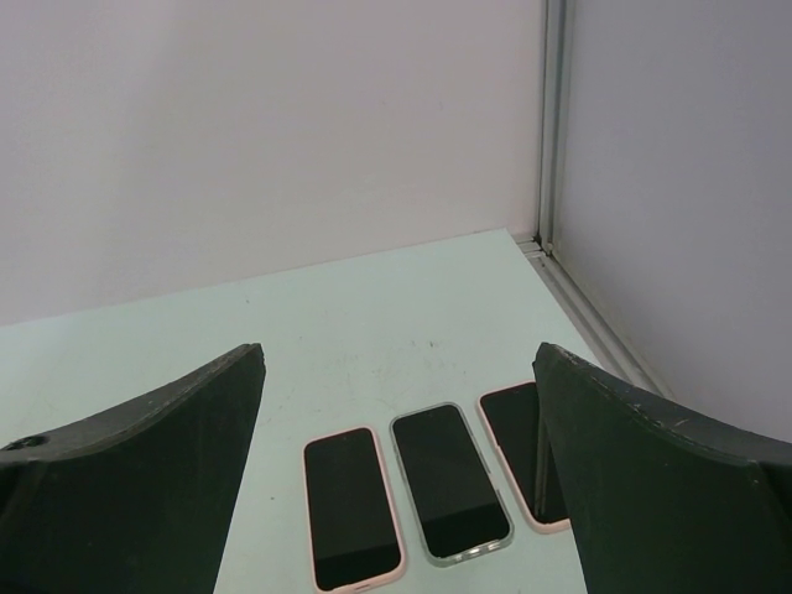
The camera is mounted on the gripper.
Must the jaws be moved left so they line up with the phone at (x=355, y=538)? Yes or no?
Yes.

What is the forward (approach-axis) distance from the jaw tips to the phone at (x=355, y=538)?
About 17 millimetres.

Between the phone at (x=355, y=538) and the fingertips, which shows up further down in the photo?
The phone at (x=355, y=538).

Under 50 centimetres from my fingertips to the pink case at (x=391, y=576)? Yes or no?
Yes.

